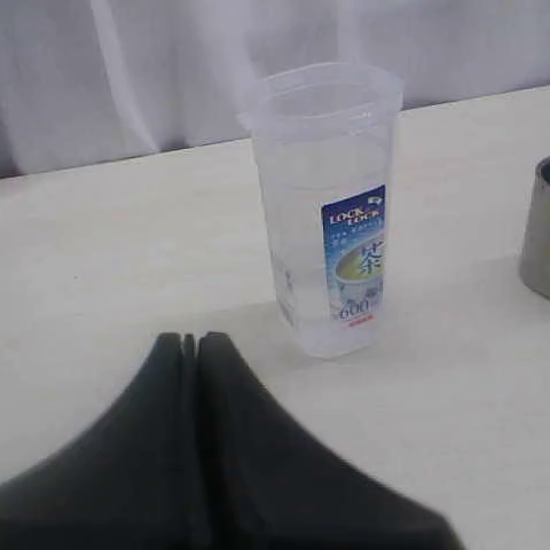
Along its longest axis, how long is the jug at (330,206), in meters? Best guess, 0.176 meters.
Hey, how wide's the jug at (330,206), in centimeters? Just about 6.8 centimeters.
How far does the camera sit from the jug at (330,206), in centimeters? Looks like 29.7 centimeters.
